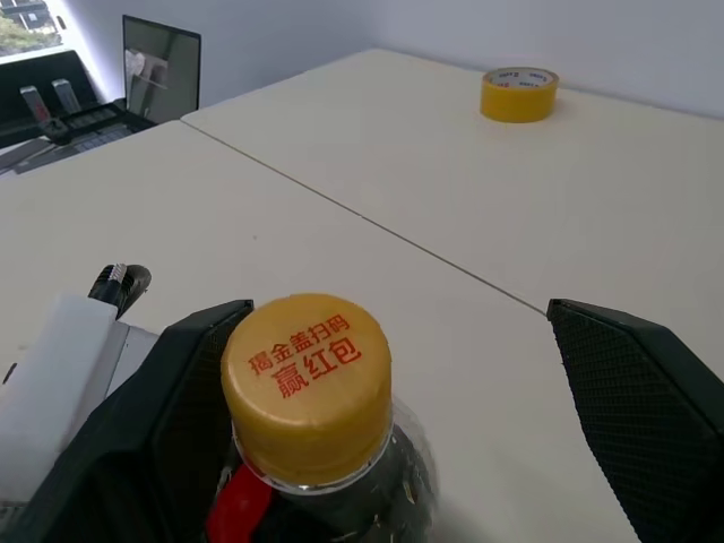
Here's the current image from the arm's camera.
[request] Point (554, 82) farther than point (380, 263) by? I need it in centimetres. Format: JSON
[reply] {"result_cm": 15.6}
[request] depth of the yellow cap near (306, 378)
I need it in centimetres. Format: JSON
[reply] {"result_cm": 7.3}
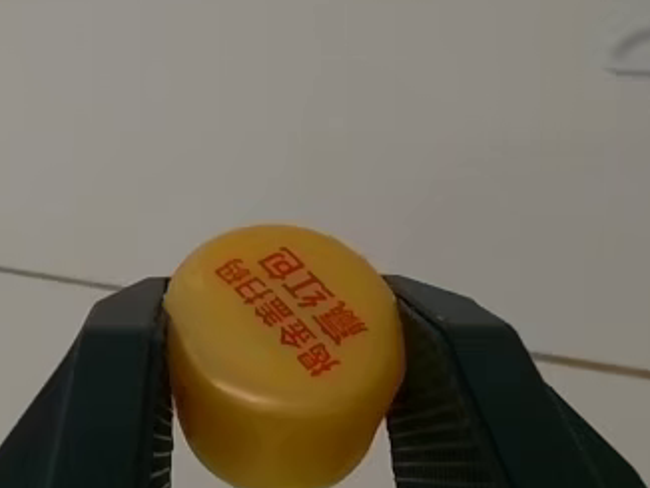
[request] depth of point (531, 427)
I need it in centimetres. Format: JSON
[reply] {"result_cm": 7.1}
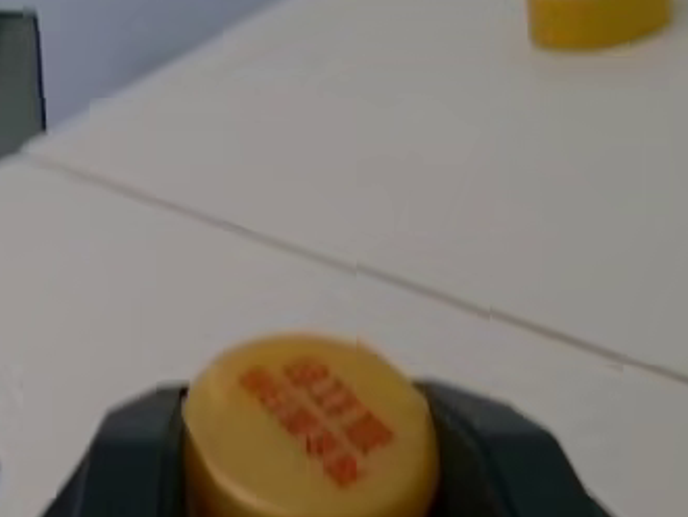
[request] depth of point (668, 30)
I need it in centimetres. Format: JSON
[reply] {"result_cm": 54.5}
